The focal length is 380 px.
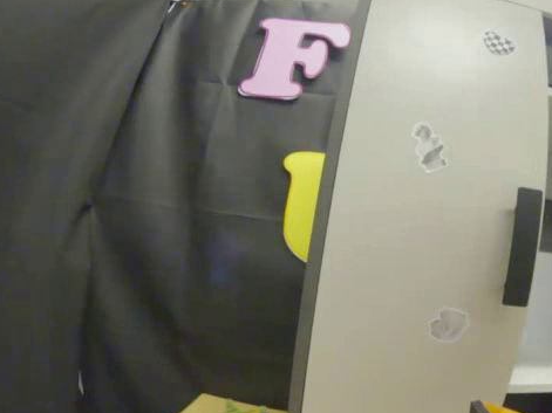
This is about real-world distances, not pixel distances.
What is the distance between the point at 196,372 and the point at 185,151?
2.242 ft

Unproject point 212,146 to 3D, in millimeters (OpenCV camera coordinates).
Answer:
(-175, -181, 994)

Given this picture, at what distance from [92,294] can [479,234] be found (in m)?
1.019

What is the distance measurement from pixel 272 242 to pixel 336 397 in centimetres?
56.0

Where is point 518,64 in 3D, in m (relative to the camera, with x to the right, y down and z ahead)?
(0.313, -0.231, 0.398)

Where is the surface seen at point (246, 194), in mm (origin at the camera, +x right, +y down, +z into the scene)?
(-77, -34, 962)

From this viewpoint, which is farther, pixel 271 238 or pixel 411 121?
pixel 271 238

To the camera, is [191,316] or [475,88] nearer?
[475,88]

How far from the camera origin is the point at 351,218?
0.418 meters

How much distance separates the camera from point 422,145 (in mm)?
411

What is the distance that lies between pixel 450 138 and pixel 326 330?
301 millimetres

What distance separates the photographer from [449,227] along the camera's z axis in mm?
396

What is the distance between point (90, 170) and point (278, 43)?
26.29 inches

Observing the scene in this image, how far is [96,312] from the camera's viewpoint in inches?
38.47

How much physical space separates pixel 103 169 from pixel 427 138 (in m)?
0.918

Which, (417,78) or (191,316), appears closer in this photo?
(417,78)

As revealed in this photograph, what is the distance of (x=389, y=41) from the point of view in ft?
1.421

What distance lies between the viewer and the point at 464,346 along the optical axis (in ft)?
1.239

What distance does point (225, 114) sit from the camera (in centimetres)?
100.5

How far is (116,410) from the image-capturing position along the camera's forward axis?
94.0 cm

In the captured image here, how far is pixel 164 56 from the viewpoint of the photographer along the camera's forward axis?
1.037 meters
